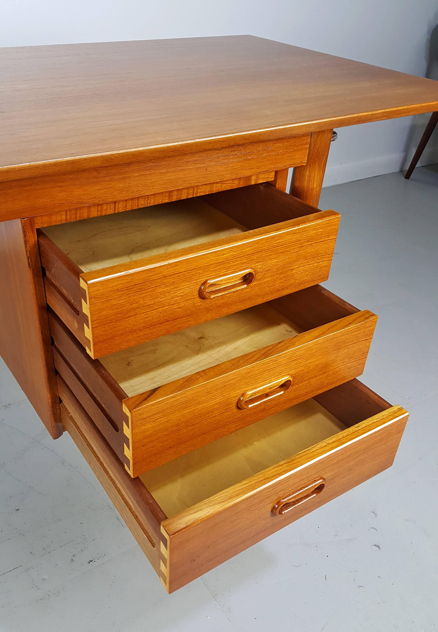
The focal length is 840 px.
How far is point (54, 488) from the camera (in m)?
1.540
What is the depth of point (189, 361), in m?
1.375
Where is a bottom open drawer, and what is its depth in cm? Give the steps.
Location: (242, 478)
Endpoints: (119, 510), (402, 432)
Span in the image = √((402 − 119)² + (510 − 432)²) = 294 px
Actual span ≈ 44.0 cm
Depth = focal length × actual span ÷ span in the image = 840 × 44.0 ÷ 294 = 125.7 cm
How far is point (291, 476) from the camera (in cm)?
119.0
